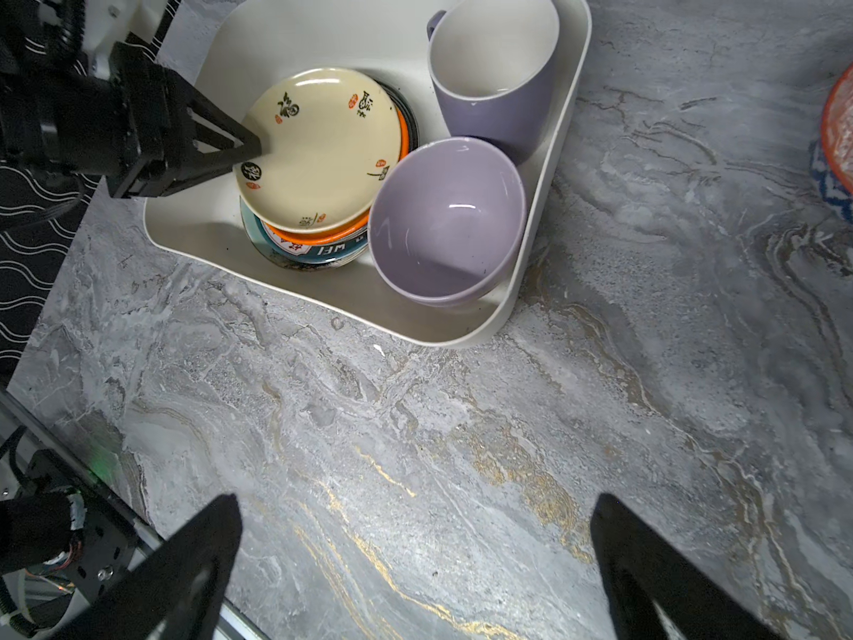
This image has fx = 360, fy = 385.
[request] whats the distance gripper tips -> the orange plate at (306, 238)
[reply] That's about 26.8 cm.
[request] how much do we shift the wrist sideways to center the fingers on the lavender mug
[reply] From here, 6.2 cm to the right.
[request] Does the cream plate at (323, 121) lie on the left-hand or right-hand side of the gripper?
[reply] The cream plate at (323, 121)? left.
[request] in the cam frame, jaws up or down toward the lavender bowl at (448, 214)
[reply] I'd say up.
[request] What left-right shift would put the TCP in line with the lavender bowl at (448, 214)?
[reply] Just about 3.2 cm to the right.
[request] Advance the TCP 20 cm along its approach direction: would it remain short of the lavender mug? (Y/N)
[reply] Y
